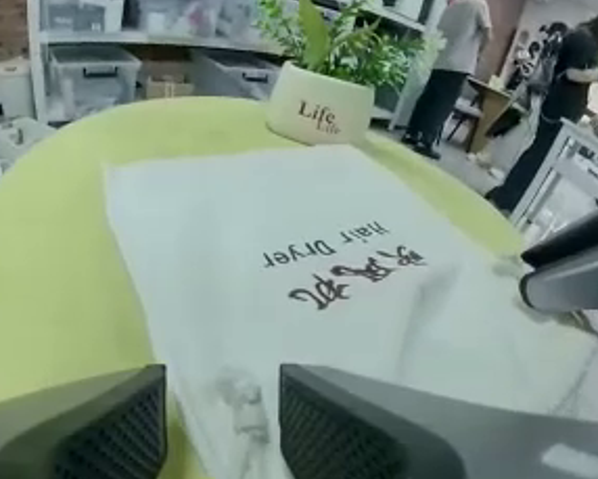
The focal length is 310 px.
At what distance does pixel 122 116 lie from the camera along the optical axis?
290 millimetres

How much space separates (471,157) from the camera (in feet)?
10.945

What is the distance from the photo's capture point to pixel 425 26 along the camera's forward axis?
2.486m

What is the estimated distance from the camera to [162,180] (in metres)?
0.203

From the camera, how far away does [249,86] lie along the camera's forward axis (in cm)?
173.7

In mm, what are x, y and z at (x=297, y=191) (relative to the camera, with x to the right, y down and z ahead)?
(0, -36, 240)

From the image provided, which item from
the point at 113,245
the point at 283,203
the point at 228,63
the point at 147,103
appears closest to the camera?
the point at 113,245

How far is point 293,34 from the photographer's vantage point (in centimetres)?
31.9

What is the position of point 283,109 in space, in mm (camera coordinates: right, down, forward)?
(-14, -144, 338)

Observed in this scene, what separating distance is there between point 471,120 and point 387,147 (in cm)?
386.0

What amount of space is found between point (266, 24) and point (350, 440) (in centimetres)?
38.7

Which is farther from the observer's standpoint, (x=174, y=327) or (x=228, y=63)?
(x=228, y=63)

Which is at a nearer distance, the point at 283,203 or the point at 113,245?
the point at 113,245

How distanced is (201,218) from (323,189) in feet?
0.348

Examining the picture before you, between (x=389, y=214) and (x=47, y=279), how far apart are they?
236mm

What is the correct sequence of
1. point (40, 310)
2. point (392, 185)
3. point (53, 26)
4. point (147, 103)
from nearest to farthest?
point (40, 310) < point (392, 185) < point (147, 103) < point (53, 26)

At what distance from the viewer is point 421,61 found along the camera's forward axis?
0.287m

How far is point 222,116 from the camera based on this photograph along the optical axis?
14.07 inches

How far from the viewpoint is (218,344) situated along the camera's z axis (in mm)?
126

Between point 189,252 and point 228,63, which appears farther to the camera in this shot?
point 228,63

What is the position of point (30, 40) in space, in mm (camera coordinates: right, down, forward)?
(-1205, -942, 968)

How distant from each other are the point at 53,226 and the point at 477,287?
0.270m

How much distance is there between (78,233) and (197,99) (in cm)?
29.3
